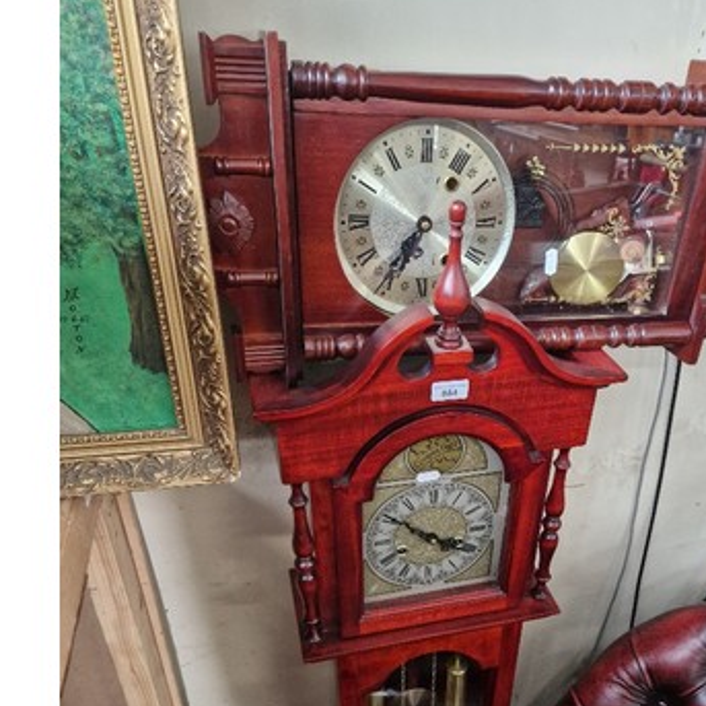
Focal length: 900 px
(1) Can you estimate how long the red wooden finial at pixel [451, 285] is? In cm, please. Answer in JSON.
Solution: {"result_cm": 15.2}
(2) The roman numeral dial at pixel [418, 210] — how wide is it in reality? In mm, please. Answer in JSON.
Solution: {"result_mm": 206}
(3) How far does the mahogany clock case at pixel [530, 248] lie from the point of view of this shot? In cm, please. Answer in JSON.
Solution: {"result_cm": 108.8}
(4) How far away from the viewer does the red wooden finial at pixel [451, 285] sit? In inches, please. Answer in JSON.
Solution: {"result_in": 35.9}
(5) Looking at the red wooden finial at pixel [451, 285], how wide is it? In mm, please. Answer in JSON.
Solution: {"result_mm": 34}
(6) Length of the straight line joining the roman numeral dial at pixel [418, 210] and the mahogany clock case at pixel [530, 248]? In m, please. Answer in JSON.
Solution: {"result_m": 0.151}
